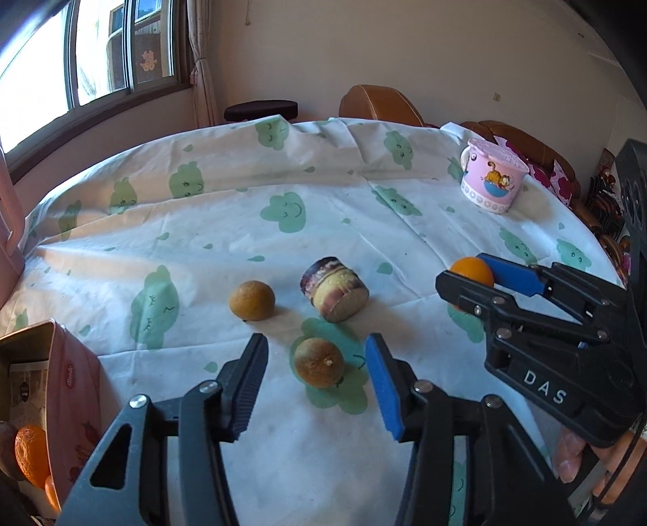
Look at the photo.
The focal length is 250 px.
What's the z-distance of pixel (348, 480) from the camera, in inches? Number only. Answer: 3.6
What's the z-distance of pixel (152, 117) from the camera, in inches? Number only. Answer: 44.3
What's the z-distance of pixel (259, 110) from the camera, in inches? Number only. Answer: 58.8
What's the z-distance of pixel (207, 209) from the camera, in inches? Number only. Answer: 9.1
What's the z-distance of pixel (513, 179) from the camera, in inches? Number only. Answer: 9.1
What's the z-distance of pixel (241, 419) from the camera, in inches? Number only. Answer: 2.7
